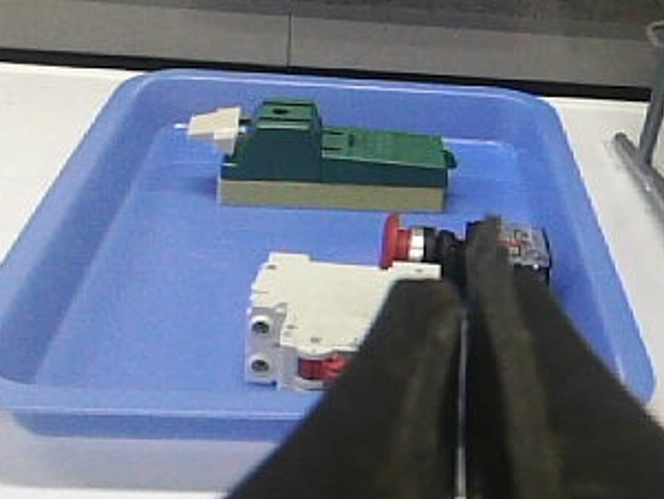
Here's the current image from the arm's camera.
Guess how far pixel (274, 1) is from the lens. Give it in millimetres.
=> Pixel (274, 1) sits about 729 millimetres away.
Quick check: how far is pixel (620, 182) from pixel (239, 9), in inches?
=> Around 11.2 inches.
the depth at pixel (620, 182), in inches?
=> Close to 24.9 inches.
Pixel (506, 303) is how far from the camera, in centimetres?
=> I'd say 11.0 centimetres.
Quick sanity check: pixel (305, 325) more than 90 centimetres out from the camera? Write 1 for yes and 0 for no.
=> 0
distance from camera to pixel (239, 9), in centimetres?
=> Maybe 73.5 centimetres.
